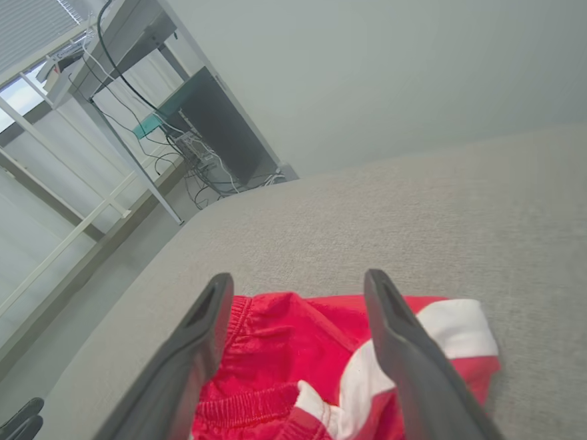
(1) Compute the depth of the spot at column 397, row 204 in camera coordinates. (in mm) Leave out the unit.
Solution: 327
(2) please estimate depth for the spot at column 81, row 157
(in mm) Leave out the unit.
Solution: 1463
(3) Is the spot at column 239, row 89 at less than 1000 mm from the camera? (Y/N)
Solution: Y
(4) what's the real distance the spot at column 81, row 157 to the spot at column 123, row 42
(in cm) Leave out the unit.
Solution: 84.5
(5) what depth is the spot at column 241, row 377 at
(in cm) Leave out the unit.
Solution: 21.0
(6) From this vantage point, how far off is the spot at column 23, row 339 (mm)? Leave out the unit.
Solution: 1250
